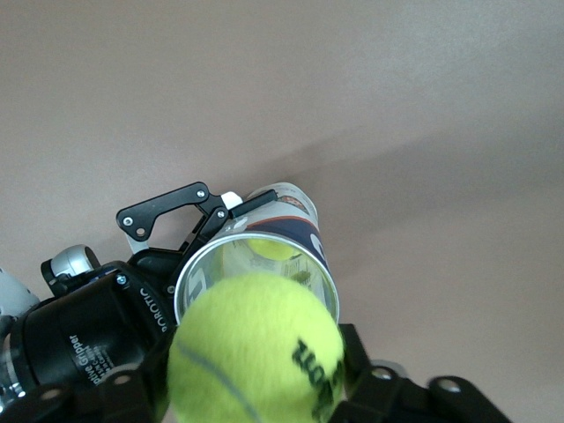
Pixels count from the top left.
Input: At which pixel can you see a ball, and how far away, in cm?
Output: (256, 348), 11 cm
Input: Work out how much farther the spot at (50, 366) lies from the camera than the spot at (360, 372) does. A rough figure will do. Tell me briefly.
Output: About 6 cm further away.
